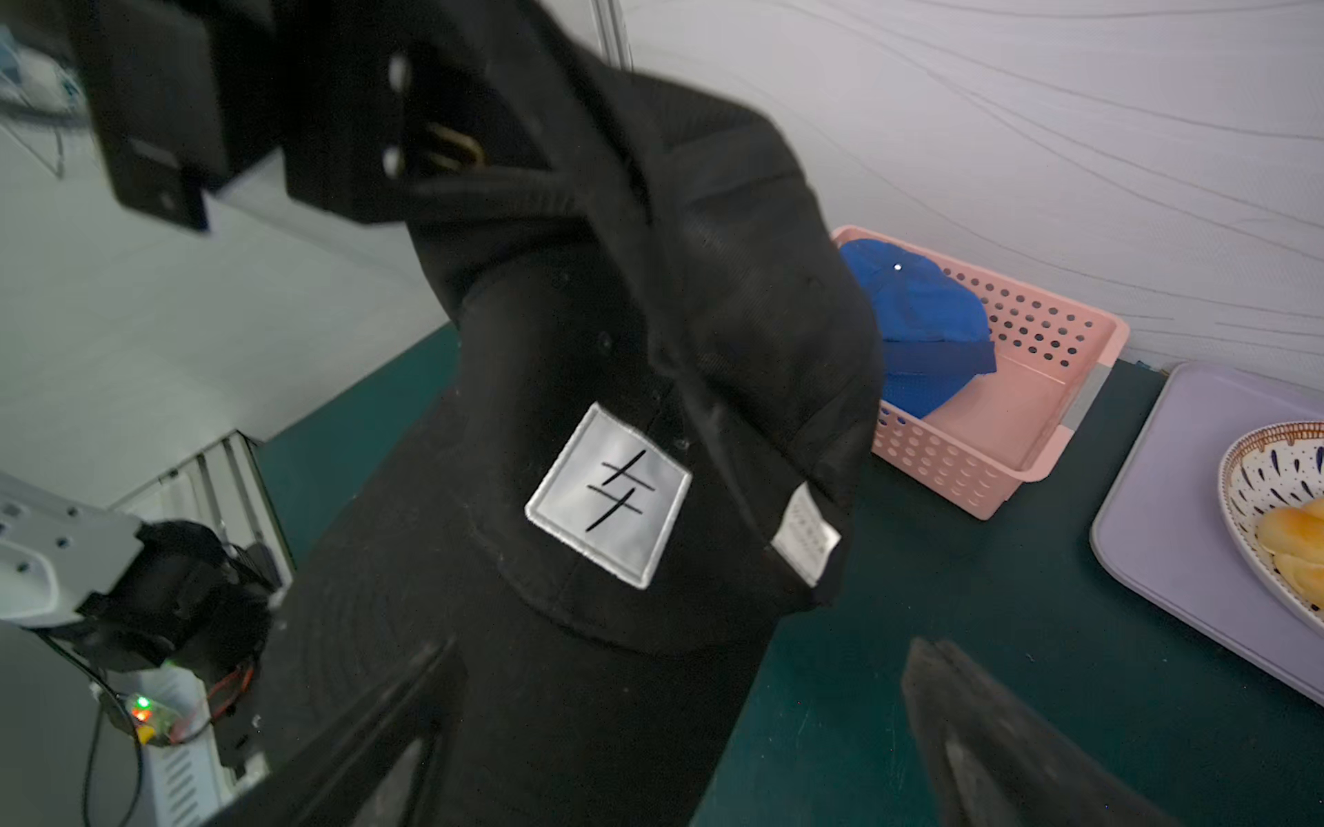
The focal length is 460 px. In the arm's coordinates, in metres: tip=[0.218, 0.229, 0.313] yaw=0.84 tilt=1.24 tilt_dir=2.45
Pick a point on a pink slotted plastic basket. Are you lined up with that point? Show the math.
Pink slotted plastic basket: pixel (972, 463)
Going straight down, the gripper lands at: (736, 820)
Gap right in the image ≈ 0.212 m
Gap up in the image ≈ 0.204 m
Image right, in the arm's axes = (cos(yaw), sin(yaw)) = (cos(0.84), sin(0.84)) = (0.667, 0.745)
Image up, in the arm's axes = (-sin(yaw), cos(yaw)) = (-0.745, 0.667)
Move = gap right * image right + gap up * image up = 0.212 * (0.667, 0.745) + 0.204 * (-0.745, 0.667) = (-0.011, 0.294) m
Goal = tip + move = (0.218, 0.229) + (-0.011, 0.294) = (0.207, 0.523) m
Distance to move = sqrt((-0.011)^2 + 0.294^2) = 0.294 m
Lined up (within 0.02 m)? 0.294 >= 0.02, so no
